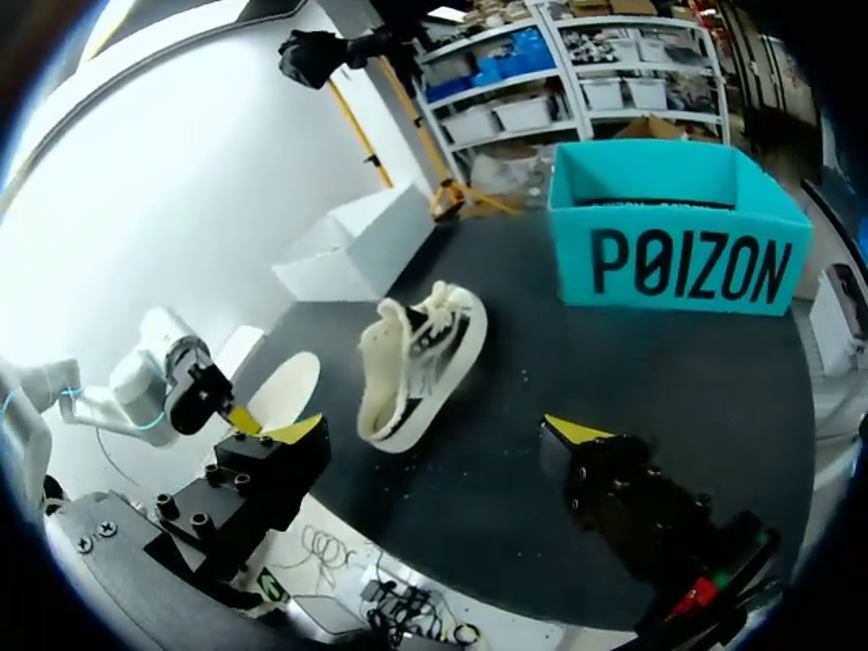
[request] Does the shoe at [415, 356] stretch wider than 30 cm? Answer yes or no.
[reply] No
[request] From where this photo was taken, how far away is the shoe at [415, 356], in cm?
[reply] 33 cm
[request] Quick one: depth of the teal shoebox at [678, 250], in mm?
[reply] 235 mm
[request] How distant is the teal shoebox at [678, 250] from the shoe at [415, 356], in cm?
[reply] 34 cm
